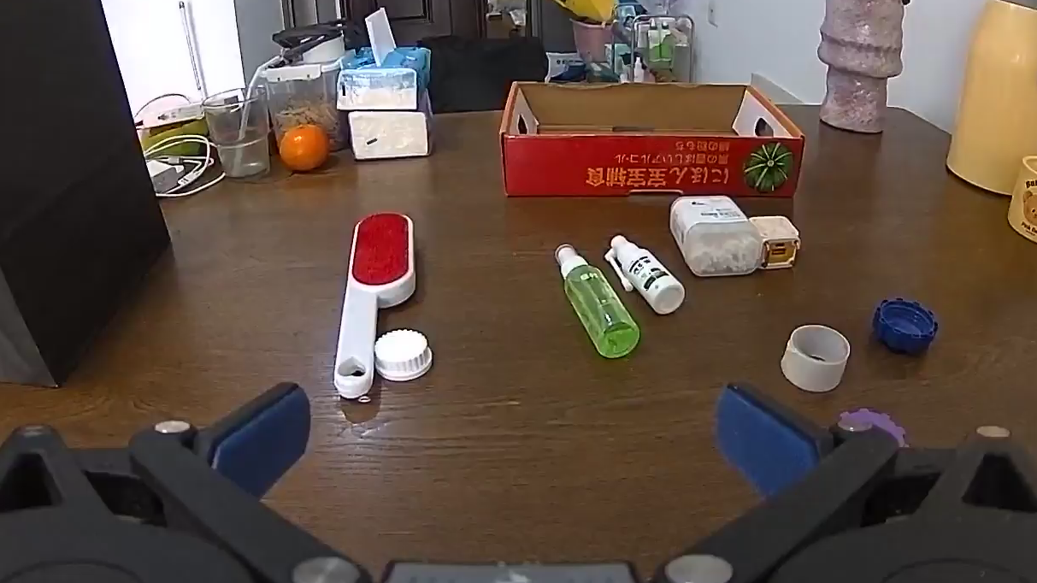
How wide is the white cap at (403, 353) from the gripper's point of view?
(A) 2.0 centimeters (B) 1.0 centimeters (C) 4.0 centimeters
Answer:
C
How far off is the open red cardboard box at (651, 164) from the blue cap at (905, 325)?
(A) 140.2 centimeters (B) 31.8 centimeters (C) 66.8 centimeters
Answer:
B
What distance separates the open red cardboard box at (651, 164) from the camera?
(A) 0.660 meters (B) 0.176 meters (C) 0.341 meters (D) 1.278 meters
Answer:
A
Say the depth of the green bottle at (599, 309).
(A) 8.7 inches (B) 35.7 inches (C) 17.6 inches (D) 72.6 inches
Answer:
C
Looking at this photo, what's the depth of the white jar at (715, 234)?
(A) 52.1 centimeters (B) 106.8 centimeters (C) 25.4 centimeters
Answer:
A
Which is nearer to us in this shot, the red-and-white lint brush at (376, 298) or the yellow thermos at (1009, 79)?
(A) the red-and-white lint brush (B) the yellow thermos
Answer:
A
